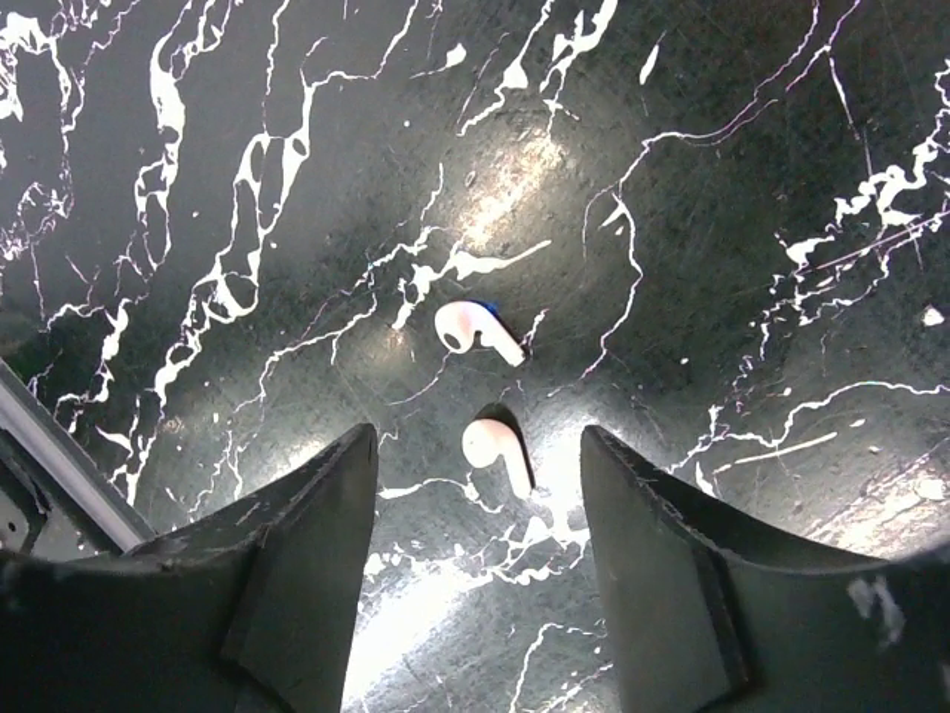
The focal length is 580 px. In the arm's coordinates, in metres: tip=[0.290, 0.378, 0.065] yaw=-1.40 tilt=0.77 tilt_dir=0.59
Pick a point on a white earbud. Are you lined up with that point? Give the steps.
White earbud: at (480, 326)
Spot straight below the gripper: (532, 393)
Offset right in the image ≈ -0.016 m
Offset up in the image ≈ 0.023 m
Image right, in the arm's axes = (cos(yaw), sin(yaw)) = (cos(-1.40), sin(-1.40)) = (0.170, -0.985)
Image up, in the arm's axes = (-sin(yaw), cos(yaw)) = (0.985, 0.170)
Move = offset right · image right + offset up · image up = -0.016 · (0.170, -0.985) + 0.023 · (0.985, 0.170) = (0.020, 0.020) m
Goal = tip + move = (0.290, 0.378) + (0.020, 0.020) = (0.310, 0.398) m
Length of the move = √(0.020² + 0.020²) = 0.028 m
Lined up (within 0.02 m)? 0.028 ≥ 0.02, so no
